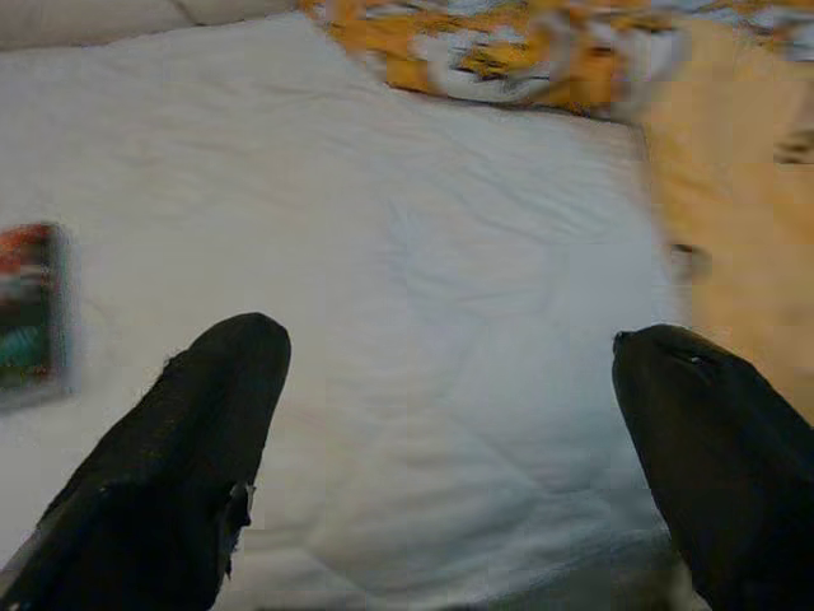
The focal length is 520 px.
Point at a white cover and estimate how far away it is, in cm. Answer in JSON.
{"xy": [445, 255], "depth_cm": 43.4}
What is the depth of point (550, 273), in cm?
41.0
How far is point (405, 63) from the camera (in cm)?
77.2
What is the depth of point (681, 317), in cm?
36.3
